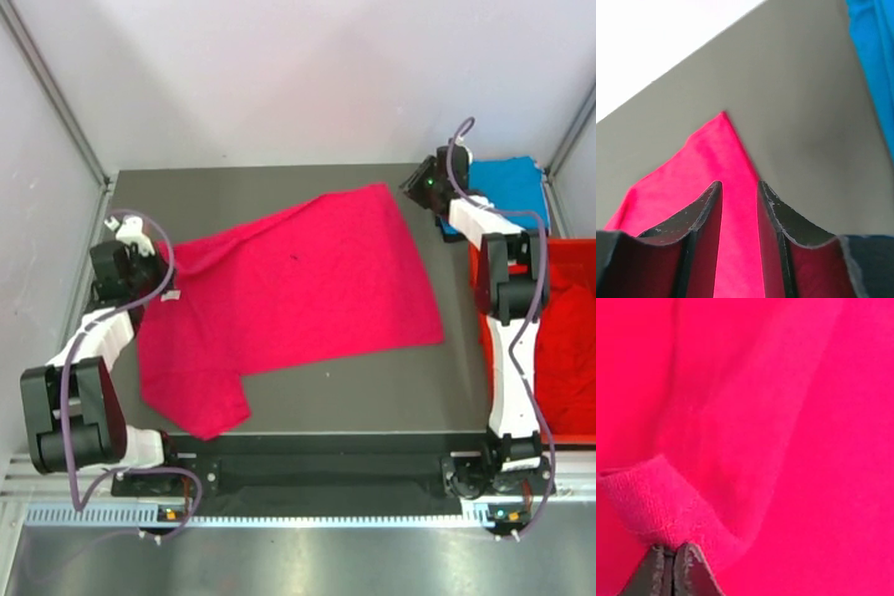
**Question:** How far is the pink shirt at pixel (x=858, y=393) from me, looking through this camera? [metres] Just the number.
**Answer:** 0.300

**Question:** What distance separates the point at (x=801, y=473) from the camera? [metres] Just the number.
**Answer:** 0.276

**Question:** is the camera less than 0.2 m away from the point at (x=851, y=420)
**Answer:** no

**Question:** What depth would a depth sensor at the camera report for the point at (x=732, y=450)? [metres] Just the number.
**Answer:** 0.248

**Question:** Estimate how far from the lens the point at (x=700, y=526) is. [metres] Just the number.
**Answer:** 0.147

